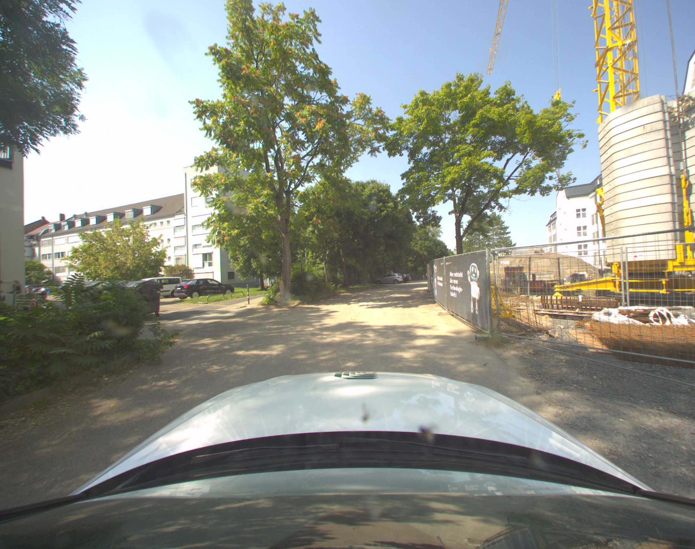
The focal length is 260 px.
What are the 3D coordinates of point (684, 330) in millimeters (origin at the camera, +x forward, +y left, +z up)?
(4974, -6357, -1077)

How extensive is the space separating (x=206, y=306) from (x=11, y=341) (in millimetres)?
11276

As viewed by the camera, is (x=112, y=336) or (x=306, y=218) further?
(x=306, y=218)

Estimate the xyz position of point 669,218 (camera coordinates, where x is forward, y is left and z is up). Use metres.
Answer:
(7.86, -9.59, 1.62)

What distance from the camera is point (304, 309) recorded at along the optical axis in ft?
37.7

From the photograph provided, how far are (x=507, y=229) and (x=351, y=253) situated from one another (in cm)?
5342

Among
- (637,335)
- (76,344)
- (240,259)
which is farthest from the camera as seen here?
(240,259)

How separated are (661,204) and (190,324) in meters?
15.4

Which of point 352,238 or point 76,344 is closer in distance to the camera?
point 76,344

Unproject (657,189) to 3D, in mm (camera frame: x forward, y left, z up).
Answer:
(7980, -9354, 2535)

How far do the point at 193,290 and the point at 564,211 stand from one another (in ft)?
253

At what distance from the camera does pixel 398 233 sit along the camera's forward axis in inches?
1019

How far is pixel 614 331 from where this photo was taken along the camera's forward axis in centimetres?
519

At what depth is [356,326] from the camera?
24.6 ft

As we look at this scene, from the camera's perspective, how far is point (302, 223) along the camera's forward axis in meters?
16.2

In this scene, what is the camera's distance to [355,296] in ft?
55.0

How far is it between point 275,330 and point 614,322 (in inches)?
330

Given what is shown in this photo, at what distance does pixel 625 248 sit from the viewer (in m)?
8.51

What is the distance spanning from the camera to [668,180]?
7909 mm

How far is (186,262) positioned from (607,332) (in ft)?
163

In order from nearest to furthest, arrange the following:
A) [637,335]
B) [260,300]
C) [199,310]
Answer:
[637,335] → [199,310] → [260,300]

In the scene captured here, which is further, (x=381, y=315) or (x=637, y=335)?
(x=381, y=315)

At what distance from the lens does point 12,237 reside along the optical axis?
13.4 m
